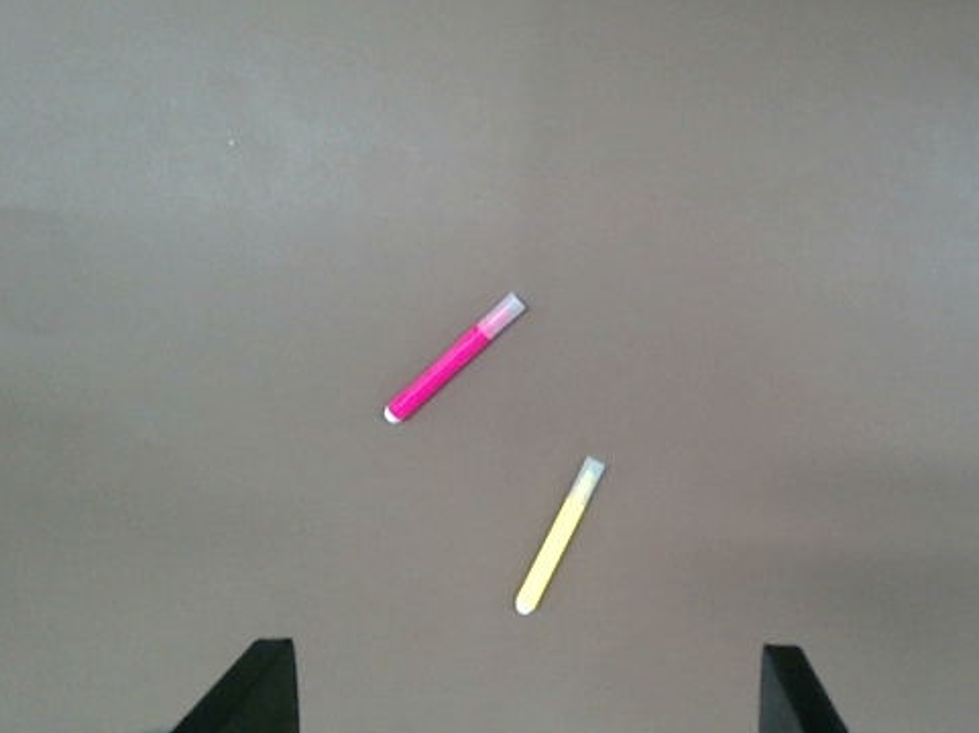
If the gripper kept going straight, would its path pass the magenta pen seen at [483, 332] more than 4 cm away?
(a) No (b) Yes
Answer: (b) Yes
With respect to the picture, does the magenta pen seen at [483, 332] head down or up to reach the yellow pen seen at [577, 499]?
(a) up (b) down
Answer: (b) down
